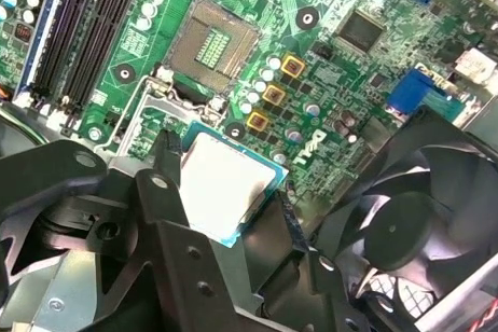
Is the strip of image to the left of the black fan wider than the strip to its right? yes
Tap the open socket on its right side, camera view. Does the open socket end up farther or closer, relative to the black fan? farther
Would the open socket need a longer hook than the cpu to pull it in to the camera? yes
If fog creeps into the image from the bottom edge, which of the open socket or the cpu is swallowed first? the cpu
